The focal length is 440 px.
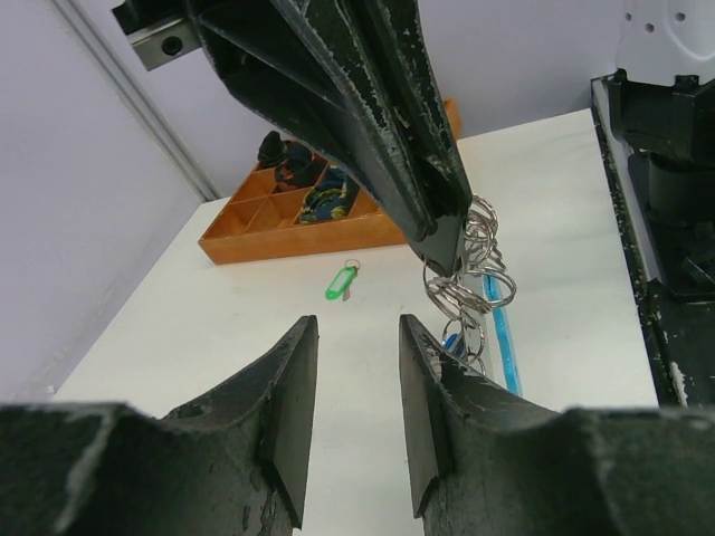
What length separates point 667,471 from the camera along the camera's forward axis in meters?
0.031

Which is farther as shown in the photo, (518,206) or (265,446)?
(518,206)

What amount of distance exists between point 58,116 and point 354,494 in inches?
27.87

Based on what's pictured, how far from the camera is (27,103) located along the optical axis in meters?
0.633

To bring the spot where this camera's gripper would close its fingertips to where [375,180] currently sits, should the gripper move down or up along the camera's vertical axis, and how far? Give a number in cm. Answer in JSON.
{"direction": "up", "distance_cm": 4.1}

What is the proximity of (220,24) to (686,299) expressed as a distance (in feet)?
1.197

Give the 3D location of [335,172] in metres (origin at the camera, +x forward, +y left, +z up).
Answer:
(0.566, 0.037, 0.123)

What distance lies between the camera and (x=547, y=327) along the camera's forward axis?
1.194ft

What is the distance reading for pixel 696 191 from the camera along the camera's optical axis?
33.2 centimetres

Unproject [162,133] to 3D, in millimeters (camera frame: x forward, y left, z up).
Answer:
(824, 384, 255)

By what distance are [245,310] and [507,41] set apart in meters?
0.507

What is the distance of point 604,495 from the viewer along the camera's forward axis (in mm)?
30

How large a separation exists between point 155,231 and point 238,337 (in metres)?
0.399

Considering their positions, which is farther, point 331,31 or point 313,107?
point 313,107

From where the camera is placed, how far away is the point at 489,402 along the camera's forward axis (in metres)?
0.077

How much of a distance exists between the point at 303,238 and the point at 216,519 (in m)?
0.516

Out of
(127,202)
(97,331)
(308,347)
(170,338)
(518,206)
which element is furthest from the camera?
(127,202)

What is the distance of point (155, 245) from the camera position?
80.1cm

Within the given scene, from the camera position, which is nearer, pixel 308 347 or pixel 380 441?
pixel 308 347

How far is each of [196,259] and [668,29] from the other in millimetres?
656

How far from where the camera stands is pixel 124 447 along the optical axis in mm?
34

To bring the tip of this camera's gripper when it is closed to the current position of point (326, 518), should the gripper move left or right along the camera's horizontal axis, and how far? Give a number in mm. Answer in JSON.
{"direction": "left", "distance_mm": 26}

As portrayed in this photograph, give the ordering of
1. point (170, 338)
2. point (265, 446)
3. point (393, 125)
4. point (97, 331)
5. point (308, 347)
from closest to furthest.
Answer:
point (265, 446), point (393, 125), point (308, 347), point (170, 338), point (97, 331)

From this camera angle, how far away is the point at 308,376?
0.385 feet

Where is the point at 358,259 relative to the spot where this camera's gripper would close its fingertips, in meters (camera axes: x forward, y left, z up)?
(0.385, 0.005, 0.029)

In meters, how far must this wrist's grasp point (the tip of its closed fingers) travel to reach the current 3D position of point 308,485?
0.258

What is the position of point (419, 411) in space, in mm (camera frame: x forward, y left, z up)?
(95, -12, -31)
